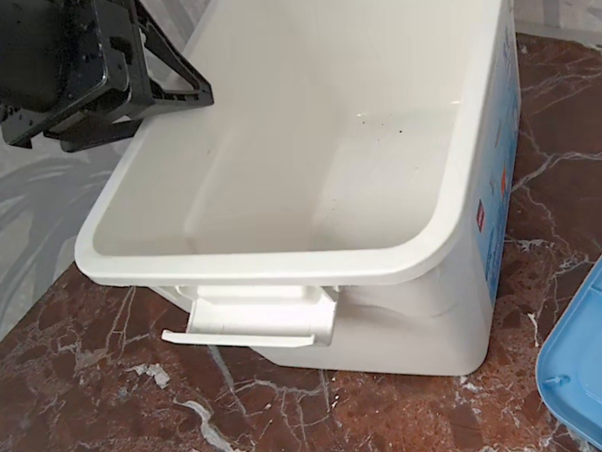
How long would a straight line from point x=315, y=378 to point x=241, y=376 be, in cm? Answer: 7.3 cm
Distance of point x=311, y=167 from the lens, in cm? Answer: 53.7 cm
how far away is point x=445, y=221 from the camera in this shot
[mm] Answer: 232 mm
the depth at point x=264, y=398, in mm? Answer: 443 mm
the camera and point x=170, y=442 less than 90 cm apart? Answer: yes
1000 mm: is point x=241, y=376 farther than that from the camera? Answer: no
